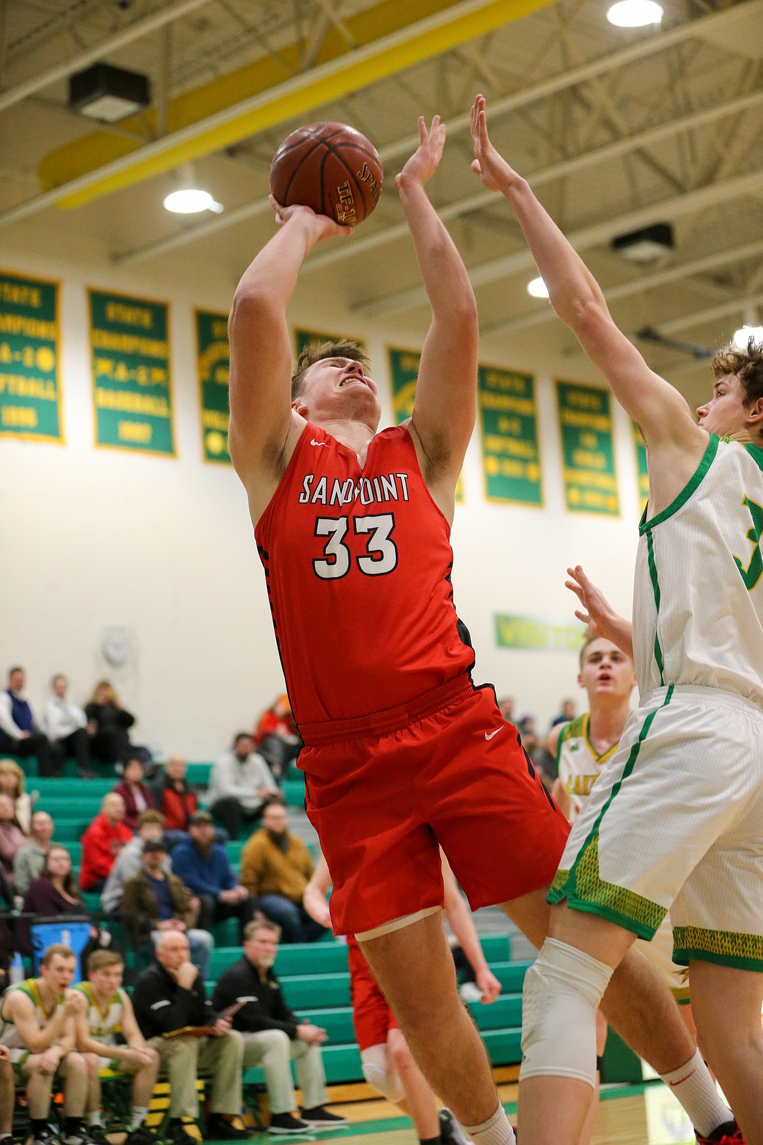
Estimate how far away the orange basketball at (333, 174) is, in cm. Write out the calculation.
Edges: (269, 174), (383, 174)
Actual span ≈ 33.2 cm
Span in the image = 383 - 269 = 114 px
Focal length ≈ 1340 px
Depth = focal length · actual span / span in the image = 1340 · 33.2 / 114 = 390.2 cm
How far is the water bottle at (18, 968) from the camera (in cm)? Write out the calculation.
Edges: (16, 951), (18, 984)
Actual span ≈ 23.2 cm
Span in the image = √((18 - 16)² + (984 - 951)²) = 33 px
Depth = focal length · actual span / span in the image = 1340 · 23.2 / 33 = 942.1 cm
